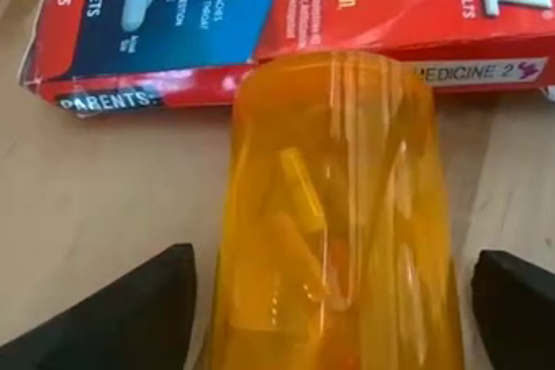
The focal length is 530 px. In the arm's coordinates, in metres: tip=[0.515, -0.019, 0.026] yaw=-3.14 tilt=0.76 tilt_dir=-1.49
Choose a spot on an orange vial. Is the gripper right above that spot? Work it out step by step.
Orange vial: pixel (334, 230)
Where the gripper would land: (335, 268)
Error right in the picture ≈ 0.000 m
Error up in the picture ≈ -0.001 m
Picture right, in the arm's axes = (cos(yaw), sin(yaw)) = (cos(-3.14), sin(-3.14)) = (-1.000, -0.002)
Picture up, in the arm's axes = (-sin(yaw), cos(yaw)) = (0.002, -1.000)
Move = error right × picture right + error up × picture up = 0.000 × (-1.000, -0.002) + (-0.001) × (0.002, -1.000) = (0.000, 0.001) m
Goal = tip + move = (0.515, -0.019) + (0.000, 0.001) = (0.515, -0.018) m
Distance to move = √(0.000² + 0.001²) = 0.001 m
Lined up (within 0.02 m)? 0.001 < 0.02, so yes
